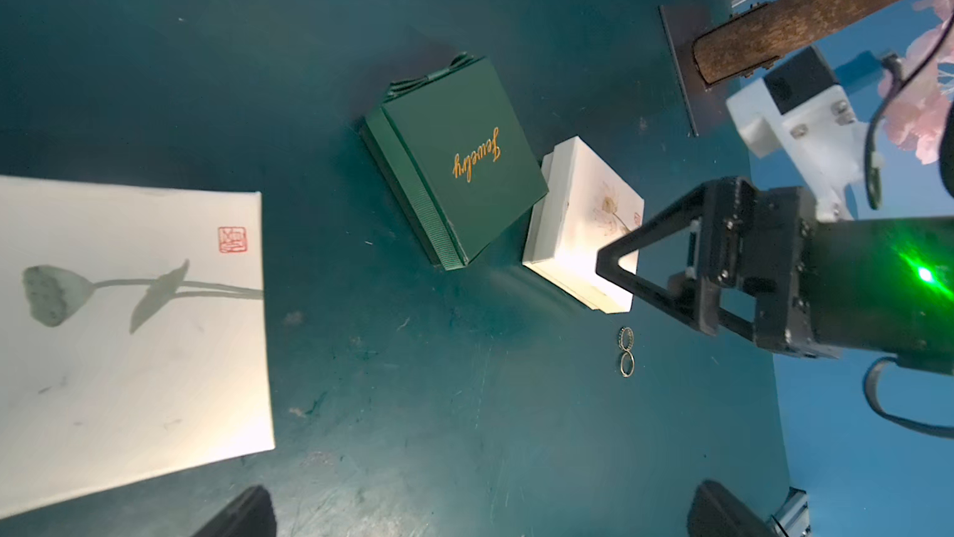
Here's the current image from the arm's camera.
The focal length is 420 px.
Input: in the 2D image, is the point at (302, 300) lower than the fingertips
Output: no
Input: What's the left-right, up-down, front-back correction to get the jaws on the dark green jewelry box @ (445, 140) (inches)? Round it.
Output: 1 in left / 1 in up / 6 in forward
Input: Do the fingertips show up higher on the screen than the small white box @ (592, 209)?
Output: no
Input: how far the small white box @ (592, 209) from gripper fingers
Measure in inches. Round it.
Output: ~8 in
